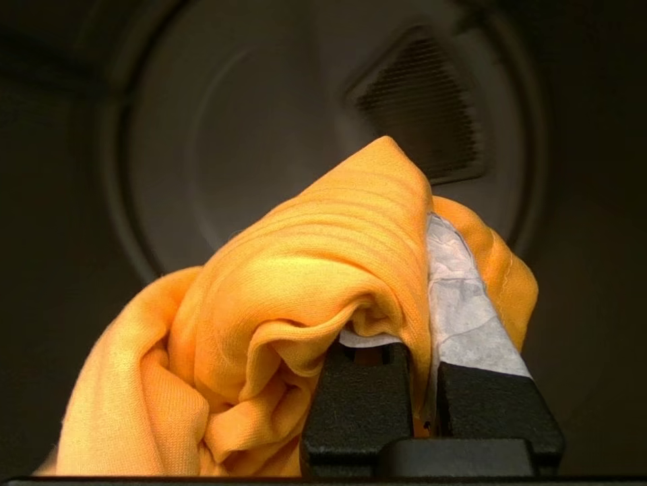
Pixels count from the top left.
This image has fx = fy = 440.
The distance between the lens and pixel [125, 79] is 67.4 cm.
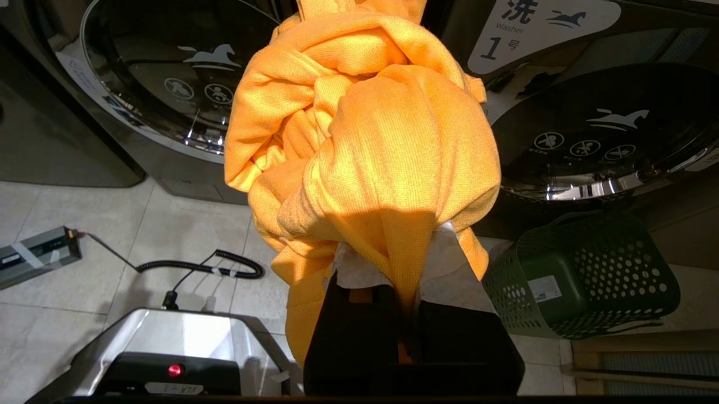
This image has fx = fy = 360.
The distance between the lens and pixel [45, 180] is 109.3 cm.
